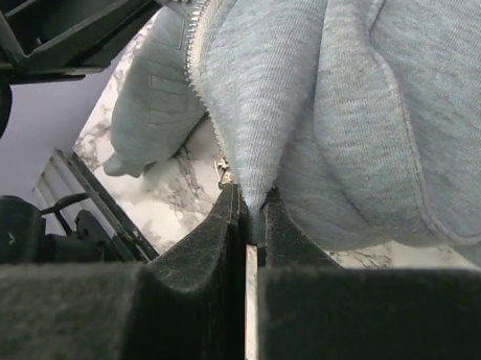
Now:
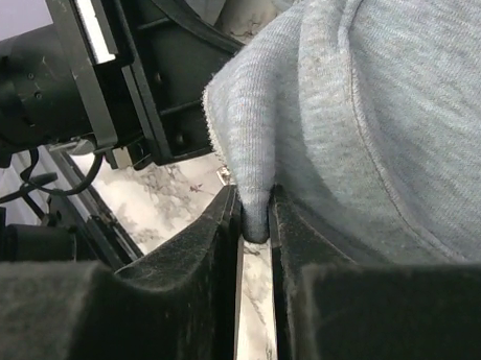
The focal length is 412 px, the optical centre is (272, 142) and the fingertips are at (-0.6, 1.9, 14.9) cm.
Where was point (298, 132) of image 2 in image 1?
[304, 136]
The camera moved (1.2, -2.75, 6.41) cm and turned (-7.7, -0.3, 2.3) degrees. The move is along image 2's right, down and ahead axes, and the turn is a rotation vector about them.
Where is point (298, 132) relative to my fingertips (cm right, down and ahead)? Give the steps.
Match in image 1: (304, 136)
Lens distortion: small
Corrected for the turn = (304, 136) rotated by (7.7, 0.3, -2.3) degrees = (305, 79)
Parallax in y = 79 - 132 = -53 px
Pixels from centre = 79 - 142 = -63 px
Depth = (focal length × move down - pixels from centre × move ahead) / parallax = (412 × (-2.75) - (-63) × 6.41) / (-53) = (-1133 - (-403.83)) / (-53) = -729.17 / (-53) = 13.8 cm
Right of the camera = (x - centre x) × depth / focal length = (298 - 272) × 13.8 / 412 = 0.9 cm
Down from the camera = (y - centre y) × depth / focal length = (132 - 142) × 13.8 / 412 = -0.3 cm
From the fingertips = (right, down, depth) - fingertips = (0.9, -0.3, 13.8) - (-0.6, 1.9, 14.9) = (1.5, -2.2, -1.1) cm
If I closed now, would that point be between the fingertips? no
